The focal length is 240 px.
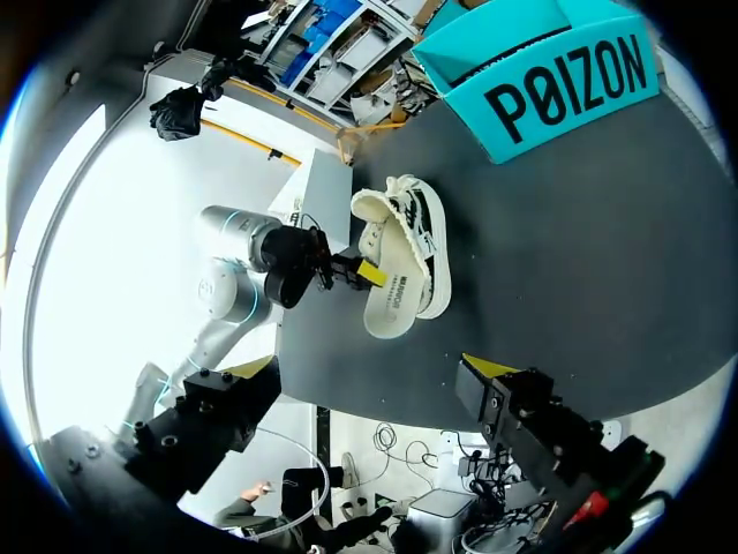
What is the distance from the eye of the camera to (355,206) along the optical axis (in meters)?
0.345

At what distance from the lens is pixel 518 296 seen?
26.0 centimetres

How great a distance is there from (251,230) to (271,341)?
107.5 cm

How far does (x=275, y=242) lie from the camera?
1.105 ft

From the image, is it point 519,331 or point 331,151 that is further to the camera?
point 331,151

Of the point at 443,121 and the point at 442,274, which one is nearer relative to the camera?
the point at 442,274

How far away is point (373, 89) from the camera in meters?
1.793

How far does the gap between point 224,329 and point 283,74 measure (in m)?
2.376

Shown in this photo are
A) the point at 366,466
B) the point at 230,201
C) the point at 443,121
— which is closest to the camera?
the point at 443,121

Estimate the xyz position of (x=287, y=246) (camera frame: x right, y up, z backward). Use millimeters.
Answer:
(-116, 40, -326)

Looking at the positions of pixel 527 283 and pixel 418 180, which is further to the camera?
pixel 418 180

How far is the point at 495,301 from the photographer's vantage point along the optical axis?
0.283m

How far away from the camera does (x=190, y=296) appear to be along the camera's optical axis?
1.262 meters

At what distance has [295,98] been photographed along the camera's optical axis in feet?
5.967

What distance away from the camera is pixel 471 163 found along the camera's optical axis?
0.364 meters

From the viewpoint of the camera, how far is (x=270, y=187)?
1.842m

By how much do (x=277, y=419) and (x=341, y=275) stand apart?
1.635m

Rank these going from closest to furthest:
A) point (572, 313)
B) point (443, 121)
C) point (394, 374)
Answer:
point (572, 313)
point (394, 374)
point (443, 121)

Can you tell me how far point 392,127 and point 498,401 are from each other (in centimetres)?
225.8

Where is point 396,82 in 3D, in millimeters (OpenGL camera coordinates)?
(225, 1691, -1634)

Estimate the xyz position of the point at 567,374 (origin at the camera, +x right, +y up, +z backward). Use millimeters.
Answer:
(217, -109, -183)

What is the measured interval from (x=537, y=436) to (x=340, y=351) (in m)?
0.496

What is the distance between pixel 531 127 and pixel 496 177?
0.103 metres
